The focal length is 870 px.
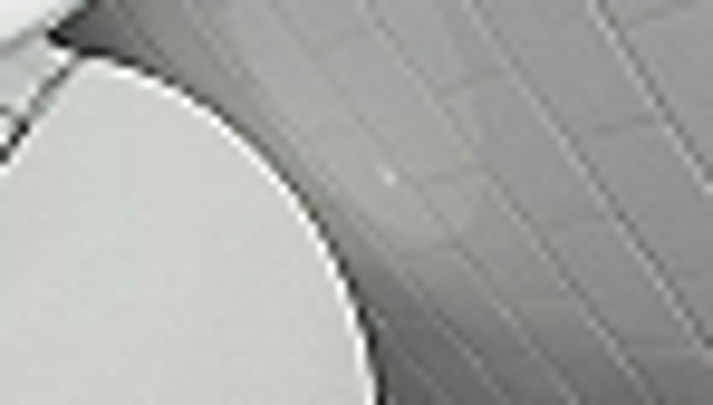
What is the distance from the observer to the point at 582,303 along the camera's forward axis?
81.3 cm

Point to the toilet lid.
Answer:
(149, 303)

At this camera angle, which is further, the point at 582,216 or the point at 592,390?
the point at 592,390

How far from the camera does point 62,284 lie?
0.63 m

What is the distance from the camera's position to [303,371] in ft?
2.59

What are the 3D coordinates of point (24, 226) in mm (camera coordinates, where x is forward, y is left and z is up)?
(622, 246, -18)

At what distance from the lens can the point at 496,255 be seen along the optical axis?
814 mm

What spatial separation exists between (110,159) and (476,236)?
1.103 ft

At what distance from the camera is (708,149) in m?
0.65

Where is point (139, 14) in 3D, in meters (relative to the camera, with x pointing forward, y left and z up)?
(0.779, 0.202, 0.175)

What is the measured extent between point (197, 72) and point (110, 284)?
0.24 m

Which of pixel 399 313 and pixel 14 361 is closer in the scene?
pixel 14 361

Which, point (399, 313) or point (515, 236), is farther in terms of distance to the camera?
point (399, 313)

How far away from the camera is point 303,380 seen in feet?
2.59

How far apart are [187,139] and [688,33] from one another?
15.89 inches

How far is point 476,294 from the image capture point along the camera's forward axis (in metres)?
0.86

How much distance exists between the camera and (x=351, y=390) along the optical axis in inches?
32.62

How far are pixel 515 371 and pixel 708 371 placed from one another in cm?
18.9
